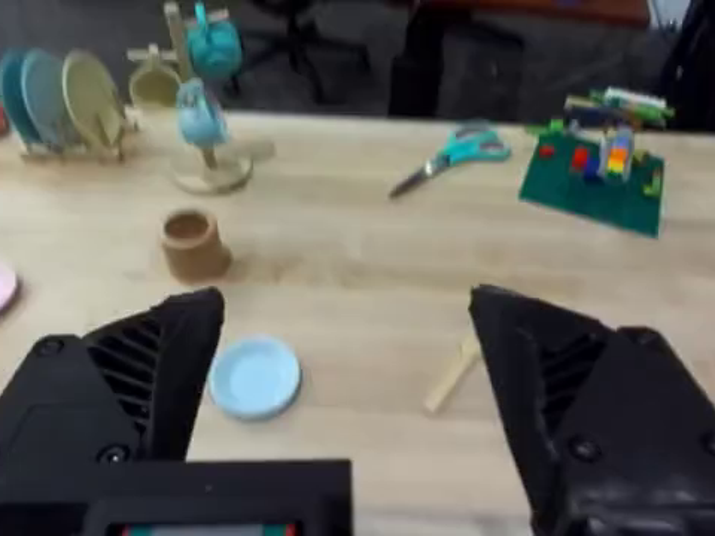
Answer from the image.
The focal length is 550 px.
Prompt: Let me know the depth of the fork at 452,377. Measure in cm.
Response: Roughly 49.9 cm.

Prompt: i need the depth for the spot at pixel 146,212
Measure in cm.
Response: About 62.7 cm.

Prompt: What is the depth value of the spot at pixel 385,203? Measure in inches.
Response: Approximately 25.8 in.

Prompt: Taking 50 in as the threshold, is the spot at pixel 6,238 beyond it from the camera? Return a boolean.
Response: False

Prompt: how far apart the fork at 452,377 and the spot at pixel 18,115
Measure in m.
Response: ~0.563 m

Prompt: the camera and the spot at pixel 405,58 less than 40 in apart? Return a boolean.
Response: False

